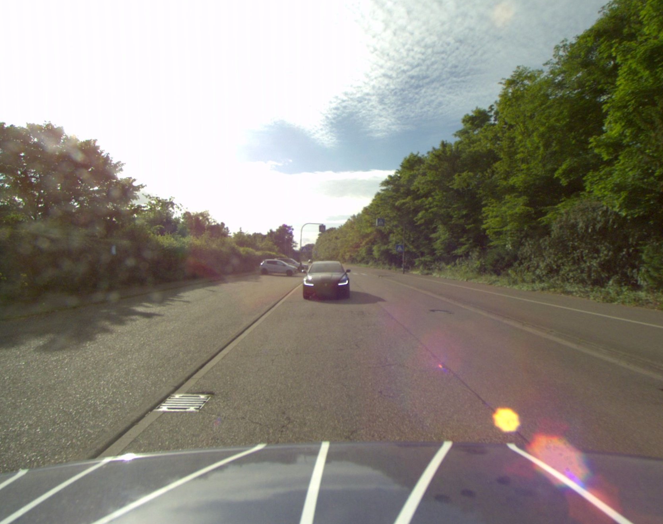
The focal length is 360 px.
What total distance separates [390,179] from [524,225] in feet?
73.2

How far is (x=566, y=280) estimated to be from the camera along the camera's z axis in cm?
1638

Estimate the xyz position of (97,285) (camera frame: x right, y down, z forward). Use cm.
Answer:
(-896, 89, 1373)

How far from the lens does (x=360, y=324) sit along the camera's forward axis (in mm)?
10211

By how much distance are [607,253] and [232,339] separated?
14420 millimetres

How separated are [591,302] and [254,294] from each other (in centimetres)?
1348

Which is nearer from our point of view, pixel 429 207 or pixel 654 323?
pixel 654 323

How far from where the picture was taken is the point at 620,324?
1002 cm

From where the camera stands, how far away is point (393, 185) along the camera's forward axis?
3991 cm

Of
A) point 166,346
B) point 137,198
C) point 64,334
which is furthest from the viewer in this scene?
point 137,198

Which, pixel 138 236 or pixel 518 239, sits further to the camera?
pixel 518 239

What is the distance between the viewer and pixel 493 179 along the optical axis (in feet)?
92.5

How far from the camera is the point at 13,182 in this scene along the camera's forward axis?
19256 millimetres

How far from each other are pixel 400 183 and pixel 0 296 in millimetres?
36366

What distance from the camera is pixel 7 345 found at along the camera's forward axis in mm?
6578

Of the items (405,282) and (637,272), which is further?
(405,282)

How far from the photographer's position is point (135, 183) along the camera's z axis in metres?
25.4

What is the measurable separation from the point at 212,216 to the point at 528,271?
27.3 meters

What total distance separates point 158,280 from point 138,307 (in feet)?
23.2

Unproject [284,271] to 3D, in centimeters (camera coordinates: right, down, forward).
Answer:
(-461, 97, 3518)

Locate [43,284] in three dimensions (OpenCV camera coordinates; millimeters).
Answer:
(-10398, 826, 12891)

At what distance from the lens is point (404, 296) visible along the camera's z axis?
1833 centimetres

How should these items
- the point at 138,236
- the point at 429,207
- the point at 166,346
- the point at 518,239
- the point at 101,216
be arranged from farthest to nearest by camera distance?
the point at 429,207 → the point at 518,239 → the point at 101,216 → the point at 138,236 → the point at 166,346
